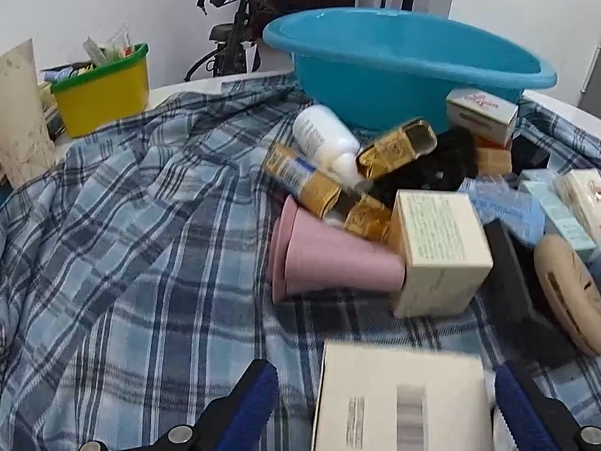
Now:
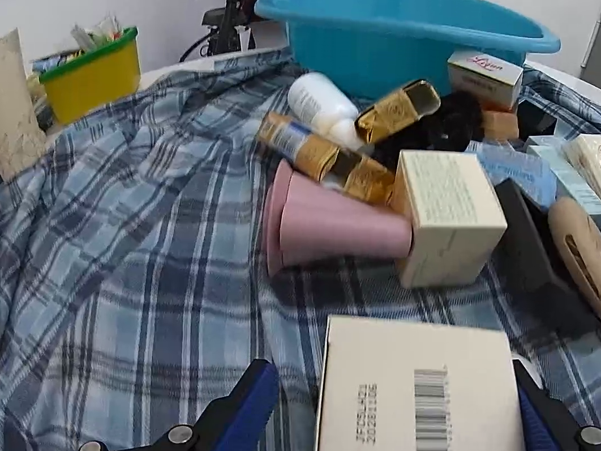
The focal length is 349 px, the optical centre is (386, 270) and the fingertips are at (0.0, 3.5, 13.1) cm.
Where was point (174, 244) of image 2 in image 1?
[183, 267]
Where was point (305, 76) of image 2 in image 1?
[310, 108]
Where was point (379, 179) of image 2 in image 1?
[377, 217]
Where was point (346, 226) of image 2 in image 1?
[345, 262]
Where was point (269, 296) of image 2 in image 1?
[273, 322]
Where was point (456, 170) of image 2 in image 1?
[449, 211]
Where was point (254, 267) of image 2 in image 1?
[259, 294]
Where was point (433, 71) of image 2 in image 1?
[432, 107]
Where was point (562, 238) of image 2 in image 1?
[545, 275]
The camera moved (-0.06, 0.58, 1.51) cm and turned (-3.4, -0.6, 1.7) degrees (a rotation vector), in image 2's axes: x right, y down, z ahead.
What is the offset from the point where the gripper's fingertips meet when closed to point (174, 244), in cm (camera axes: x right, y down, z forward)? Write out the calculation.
Match in image 1: (183, 267)
Lens distortion: too large to triangulate
Depth by eye ≈ 16.9 cm
Right of the camera ≈ -11.9 cm
Down from the camera ≈ -1.5 cm
From the fingertips = (right, down, depth) − fingertips = (-11.9, -1.5, 16.9) − (0.0, 3.5, 13.1) = (-11.9, -5.0, 3.8) cm
Between the fingers? no
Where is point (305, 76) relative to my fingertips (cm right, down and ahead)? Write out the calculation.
Match in image 1: (310, 108)
Lens distortion: too large to triangulate
Depth by eye ≈ 24.1 cm
Right of the camera ≈ -6.4 cm
Down from the camera ≈ -15.4 cm
From the fingertips = (right, down, depth) − fingertips = (-6.4, -15.4, 24.1) − (0.0, 3.5, 13.1) = (-6.4, -18.9, 11.0) cm
Between the fingers? no
